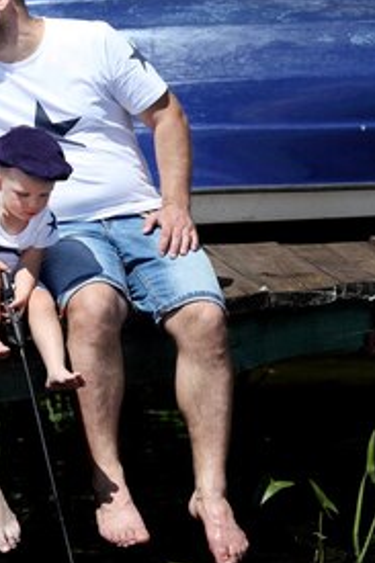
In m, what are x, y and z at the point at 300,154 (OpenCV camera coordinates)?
(0.41, -0.47, 13.47)

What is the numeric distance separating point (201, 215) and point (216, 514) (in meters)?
2.57

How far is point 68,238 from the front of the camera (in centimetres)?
1094

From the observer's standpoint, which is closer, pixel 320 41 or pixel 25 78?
pixel 25 78

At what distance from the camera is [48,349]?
1026 centimetres

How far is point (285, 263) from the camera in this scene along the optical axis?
1225cm

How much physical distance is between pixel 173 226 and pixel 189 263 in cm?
13

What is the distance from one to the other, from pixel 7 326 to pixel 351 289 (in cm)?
151

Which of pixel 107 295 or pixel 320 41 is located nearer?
pixel 107 295

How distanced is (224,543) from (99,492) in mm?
407

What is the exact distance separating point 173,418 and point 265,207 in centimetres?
144

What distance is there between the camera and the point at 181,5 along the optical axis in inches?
552

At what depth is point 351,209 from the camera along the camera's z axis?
13.3 m

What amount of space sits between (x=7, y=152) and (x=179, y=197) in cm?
86

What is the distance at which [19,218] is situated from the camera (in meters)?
10.5

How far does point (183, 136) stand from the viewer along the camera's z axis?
436 inches

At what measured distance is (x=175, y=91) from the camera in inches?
534

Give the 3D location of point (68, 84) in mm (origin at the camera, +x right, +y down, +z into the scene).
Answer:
(-361, -598, 11141)

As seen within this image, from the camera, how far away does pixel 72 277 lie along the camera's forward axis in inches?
418

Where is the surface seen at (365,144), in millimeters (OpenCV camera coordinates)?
(661, -509, 13606)
